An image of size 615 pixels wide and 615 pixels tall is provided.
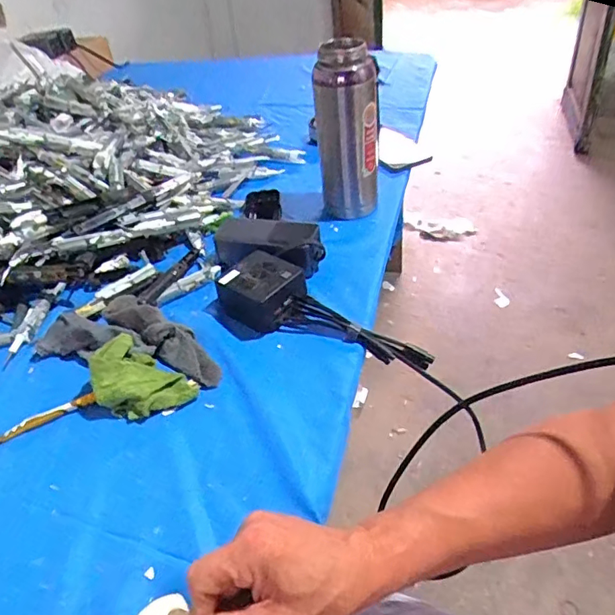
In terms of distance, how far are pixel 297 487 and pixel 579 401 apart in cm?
94.2

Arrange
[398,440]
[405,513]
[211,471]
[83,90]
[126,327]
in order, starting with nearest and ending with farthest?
[405,513], [211,471], [126,327], [83,90], [398,440]

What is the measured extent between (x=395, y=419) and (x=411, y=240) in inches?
26.85

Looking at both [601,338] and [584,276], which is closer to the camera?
[601,338]

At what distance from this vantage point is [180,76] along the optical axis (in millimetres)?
1366

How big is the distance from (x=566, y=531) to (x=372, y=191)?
484 millimetres

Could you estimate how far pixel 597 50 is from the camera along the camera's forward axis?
1.790m

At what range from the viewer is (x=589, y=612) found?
2.926 ft

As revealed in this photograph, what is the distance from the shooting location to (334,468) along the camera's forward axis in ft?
1.452

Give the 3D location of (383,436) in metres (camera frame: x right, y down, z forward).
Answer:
(0.171, 0.293, 1.173)

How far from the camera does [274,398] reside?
50.5 centimetres

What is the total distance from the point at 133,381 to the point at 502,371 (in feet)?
3.266

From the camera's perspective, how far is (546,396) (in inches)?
45.32

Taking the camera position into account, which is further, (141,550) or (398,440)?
(398,440)

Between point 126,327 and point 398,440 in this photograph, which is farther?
point 398,440

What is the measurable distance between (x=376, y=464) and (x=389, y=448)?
5.0 centimetres

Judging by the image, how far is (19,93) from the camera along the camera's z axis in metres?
0.833

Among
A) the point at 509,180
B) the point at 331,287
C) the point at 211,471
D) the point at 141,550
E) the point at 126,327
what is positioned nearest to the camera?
the point at 141,550

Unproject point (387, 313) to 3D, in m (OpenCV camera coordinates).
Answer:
(0.228, 0.016, 1.469)

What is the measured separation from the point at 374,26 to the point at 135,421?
6.061ft

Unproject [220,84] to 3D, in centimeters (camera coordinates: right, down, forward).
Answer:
(-22.2, -56.8, 131.9)

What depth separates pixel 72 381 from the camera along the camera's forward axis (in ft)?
1.778

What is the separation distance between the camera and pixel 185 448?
472 millimetres
